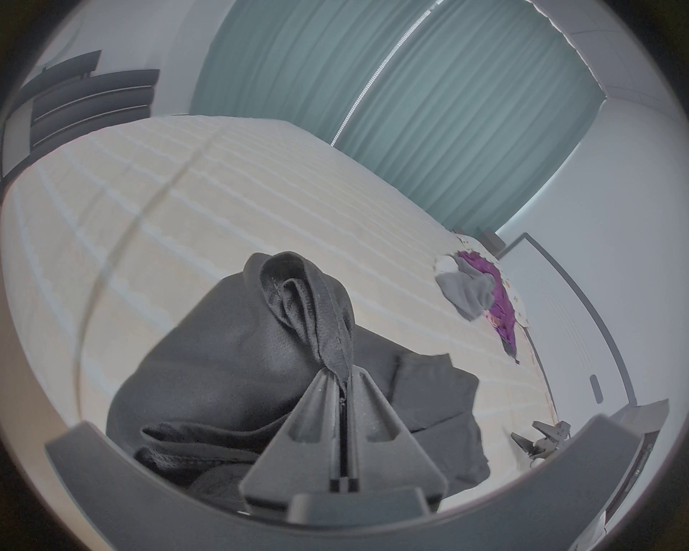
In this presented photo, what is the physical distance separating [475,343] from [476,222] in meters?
1.58

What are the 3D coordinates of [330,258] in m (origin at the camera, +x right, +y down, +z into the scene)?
(-0.024, -0.030, 0.309)

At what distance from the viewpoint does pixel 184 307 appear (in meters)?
0.14

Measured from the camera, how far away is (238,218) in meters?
0.25

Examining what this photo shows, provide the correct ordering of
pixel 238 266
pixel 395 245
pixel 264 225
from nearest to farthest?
1. pixel 238 266
2. pixel 264 225
3. pixel 395 245

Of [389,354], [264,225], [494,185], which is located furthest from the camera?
[494,185]

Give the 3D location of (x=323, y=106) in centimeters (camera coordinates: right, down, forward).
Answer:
(-15.9, -131.9, 112.1)

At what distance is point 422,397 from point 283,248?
28.4 cm

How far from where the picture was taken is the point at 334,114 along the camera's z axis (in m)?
1.15

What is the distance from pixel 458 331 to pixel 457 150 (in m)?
1.49

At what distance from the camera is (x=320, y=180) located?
515 mm

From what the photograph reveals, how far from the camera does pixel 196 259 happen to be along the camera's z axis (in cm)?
17.8

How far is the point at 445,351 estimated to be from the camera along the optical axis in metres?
0.32

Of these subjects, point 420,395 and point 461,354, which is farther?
point 461,354

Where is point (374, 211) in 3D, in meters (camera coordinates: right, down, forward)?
(0.100, -0.214, 0.588)

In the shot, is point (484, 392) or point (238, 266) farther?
point (484, 392)

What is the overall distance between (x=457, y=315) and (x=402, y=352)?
294 mm

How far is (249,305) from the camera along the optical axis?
0.464 feet

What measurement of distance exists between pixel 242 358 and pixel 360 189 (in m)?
0.70

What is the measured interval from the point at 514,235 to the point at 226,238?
6.475 feet

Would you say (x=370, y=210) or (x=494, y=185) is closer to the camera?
(x=370, y=210)

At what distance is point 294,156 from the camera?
556mm

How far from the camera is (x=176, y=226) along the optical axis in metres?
0.18
